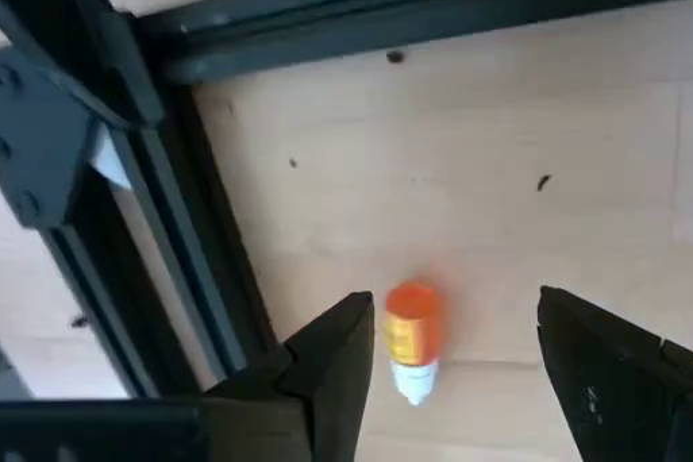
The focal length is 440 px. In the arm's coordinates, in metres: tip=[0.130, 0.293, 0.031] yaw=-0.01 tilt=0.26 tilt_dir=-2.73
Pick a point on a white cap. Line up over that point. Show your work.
White cap: pixel (415, 376)
Spot straight below the gripper: (469, 237)
Gap right in the picture ≈ -0.014 m
Gap up in the picture ≈ -0.050 m
Picture right, in the arm's axes = (cos(yaw), sin(yaw)) = (cos(-0.01), sin(-0.01)) = (1.000, -0.010)
Picture up, in the arm's axes = (-sin(yaw), cos(yaw)) = (0.010, 1.000)
Move = gap right * picture right + gap up * picture up = -0.014 * (1.000, -0.010) + (-0.050) * (0.010, 1.000) = (-0.015, -0.050) m
New position = tip + move = (0.130, 0.293) + (-0.015, -0.050) = (0.115, 0.243) m
Distance to move = sqrt((-0.015)^2 + (-0.050)^2) = 0.052 m
Lined up already (within 0.02 m)? 0.052 >= 0.02, so no
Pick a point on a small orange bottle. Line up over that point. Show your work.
Small orange bottle: pixel (415, 301)
Spot straight below the gripper: (469, 237)
Gap right in the picture ≈ -0.016 m
Gap up in the picture ≈ -0.023 m
Picture right, in the arm's axes = (cos(yaw), sin(yaw)) = (cos(-0.01), sin(-0.01)) = (1.000, -0.010)
Picture up, in the arm's axes = (-sin(yaw), cos(yaw)) = (0.010, 1.000)
Move = gap right * picture right + gap up * picture up = -0.016 * (1.000, -0.010) + (-0.023) * (0.010, 1.000) = (-0.016, -0.023) m
New position = tip + move = (0.130, 0.293) + (-0.016, -0.023) = (0.114, 0.270) m
Distance to move = sqrt((-0.016)^2 + (-0.023)^2) = 0.028 m
Lined up already (within 0.02 m)? 0.028 >= 0.02, so no
